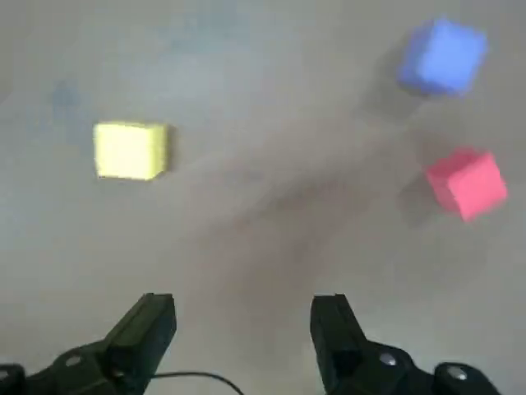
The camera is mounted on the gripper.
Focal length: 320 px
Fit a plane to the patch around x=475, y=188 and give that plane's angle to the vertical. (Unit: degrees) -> 89
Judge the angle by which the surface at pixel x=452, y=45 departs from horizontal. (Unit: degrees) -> 1
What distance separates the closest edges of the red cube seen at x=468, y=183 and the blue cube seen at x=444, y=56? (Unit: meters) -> 0.082
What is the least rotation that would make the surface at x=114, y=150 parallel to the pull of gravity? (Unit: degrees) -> 88
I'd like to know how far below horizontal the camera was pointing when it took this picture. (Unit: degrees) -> 73
